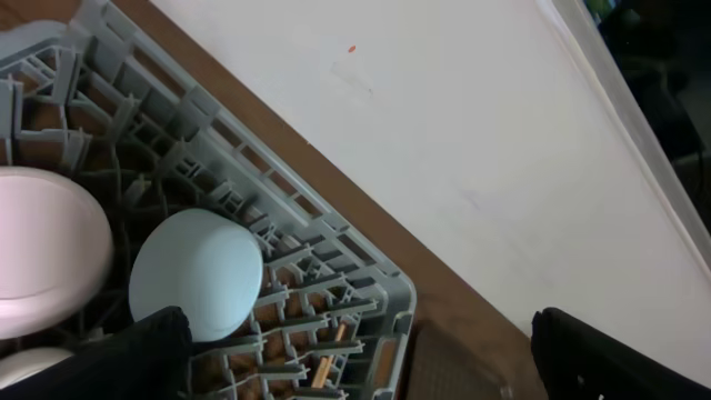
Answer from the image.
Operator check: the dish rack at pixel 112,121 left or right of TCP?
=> left
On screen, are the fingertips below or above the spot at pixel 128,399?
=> above
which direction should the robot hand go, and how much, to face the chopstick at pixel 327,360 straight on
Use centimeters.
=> left 4 centimeters, down 30 centimeters
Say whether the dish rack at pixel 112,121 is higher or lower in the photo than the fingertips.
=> higher
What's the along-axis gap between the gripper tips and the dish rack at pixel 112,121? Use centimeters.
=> around 27 centimeters
